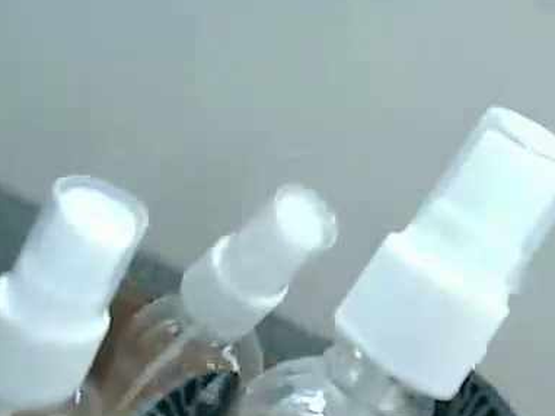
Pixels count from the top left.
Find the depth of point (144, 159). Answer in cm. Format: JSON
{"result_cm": 33.7}
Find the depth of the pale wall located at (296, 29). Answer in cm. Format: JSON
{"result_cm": 28.9}
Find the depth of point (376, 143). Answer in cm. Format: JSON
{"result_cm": 30.3}
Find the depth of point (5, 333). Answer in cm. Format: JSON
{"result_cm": 12.9}
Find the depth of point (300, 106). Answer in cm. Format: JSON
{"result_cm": 30.5}
